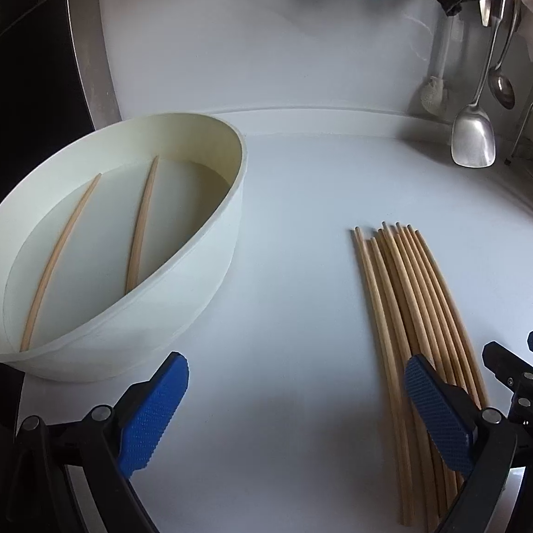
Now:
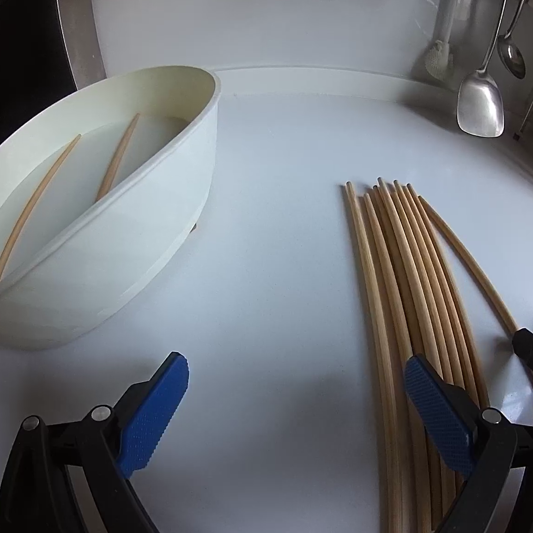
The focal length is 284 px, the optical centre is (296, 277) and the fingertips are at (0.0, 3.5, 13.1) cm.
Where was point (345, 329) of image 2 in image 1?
[358, 360]
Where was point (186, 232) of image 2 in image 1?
[221, 280]
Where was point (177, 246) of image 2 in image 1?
[214, 293]
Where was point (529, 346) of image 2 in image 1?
[497, 358]
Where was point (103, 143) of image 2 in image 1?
[126, 184]
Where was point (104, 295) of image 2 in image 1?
[156, 337]
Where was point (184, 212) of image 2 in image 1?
[221, 263]
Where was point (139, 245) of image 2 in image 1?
[188, 295]
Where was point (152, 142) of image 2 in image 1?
[177, 187]
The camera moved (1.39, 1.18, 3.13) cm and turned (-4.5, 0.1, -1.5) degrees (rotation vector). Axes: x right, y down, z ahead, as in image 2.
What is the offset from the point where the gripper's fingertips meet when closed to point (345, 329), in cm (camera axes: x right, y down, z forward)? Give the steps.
Match in image 1: (358, 360)
Lens distortion: too large to triangulate
Estimated depth ≈ 15.3 cm
Right of the camera = (x − centre x) × depth / focal length = (345 − 296) × 15.3 / 284 = 2.6 cm
Down from the camera = (y − centre y) × depth / focal length = (329 − 277) × 15.3 / 284 = 2.8 cm
Offset = (right, down, depth) − fingertips = (2.6, 2.8, 15.3) − (0.0, 3.5, 13.1) = (2.6, -0.7, 2.2) cm
Would closing now pinch that exact spot? no
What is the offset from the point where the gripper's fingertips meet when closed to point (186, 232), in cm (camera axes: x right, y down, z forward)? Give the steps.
Match in image 1: (221, 280)
Lens distortion: too large to triangulate
Estimated depth ≈ 16.6 cm
Right of the camera ≈ -6.8 cm
Down from the camera ≈ -2.8 cm
Offset = (right, down, depth) − fingertips = (-6.8, -2.8, 16.6) − (0.0, 3.5, 13.1) = (-6.8, -6.3, 3.5) cm
Would closing now pinch that exact spot? no
